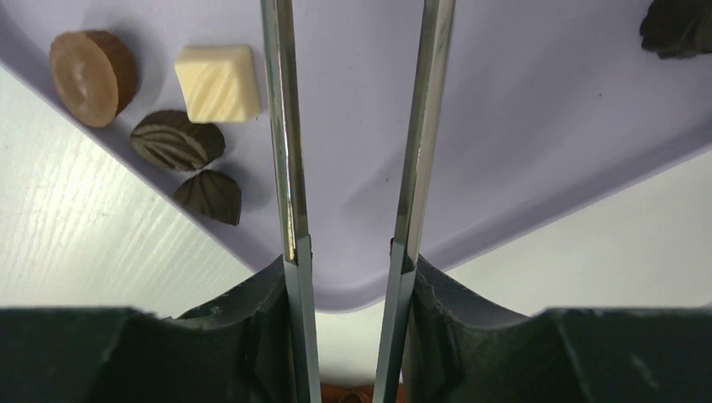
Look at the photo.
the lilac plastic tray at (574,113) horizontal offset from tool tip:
3.6 inches right
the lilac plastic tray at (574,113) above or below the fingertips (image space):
above
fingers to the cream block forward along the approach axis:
1.4 inches
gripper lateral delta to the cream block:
1.9 inches left
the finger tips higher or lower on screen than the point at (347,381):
higher
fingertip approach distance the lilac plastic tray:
1.5 inches
